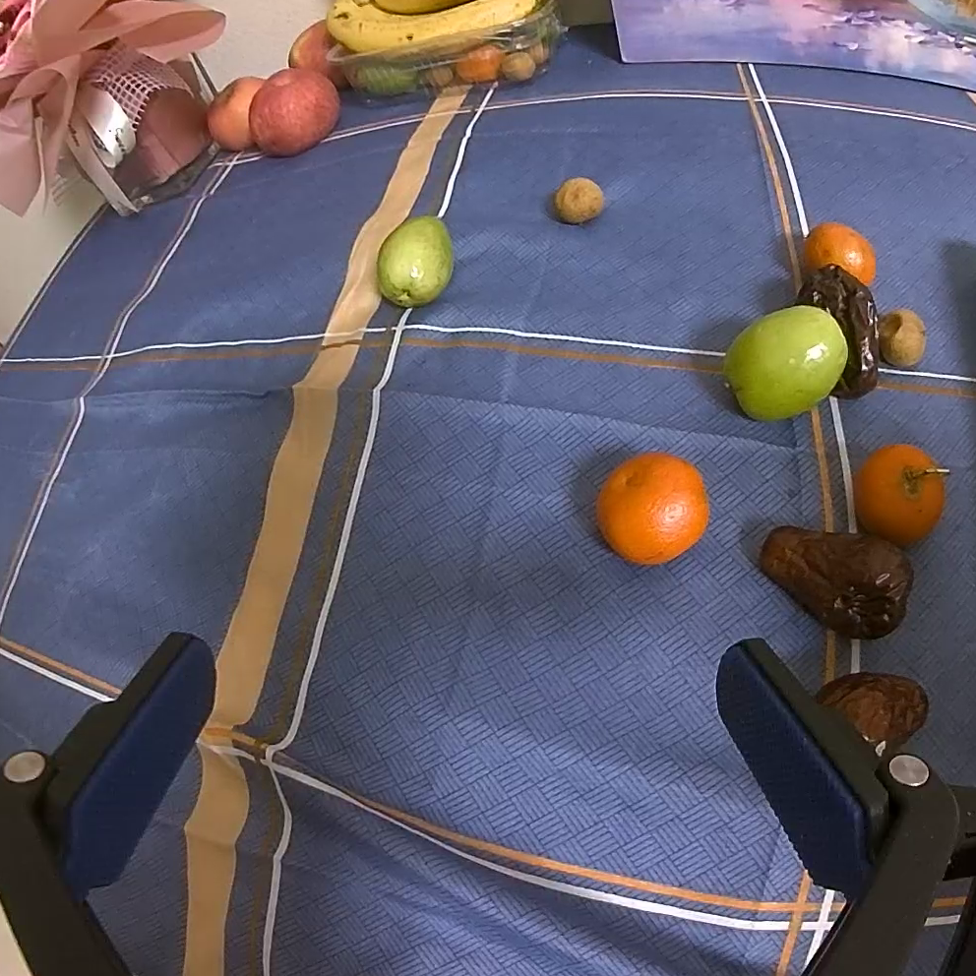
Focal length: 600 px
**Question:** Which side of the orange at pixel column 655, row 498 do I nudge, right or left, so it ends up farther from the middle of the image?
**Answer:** Left

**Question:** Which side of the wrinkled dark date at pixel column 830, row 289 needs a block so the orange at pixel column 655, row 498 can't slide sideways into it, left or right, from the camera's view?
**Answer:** Left

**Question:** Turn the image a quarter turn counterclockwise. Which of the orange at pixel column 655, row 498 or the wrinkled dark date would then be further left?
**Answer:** The wrinkled dark date

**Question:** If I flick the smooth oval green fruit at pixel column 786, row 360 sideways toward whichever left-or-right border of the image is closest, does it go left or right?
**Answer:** Right

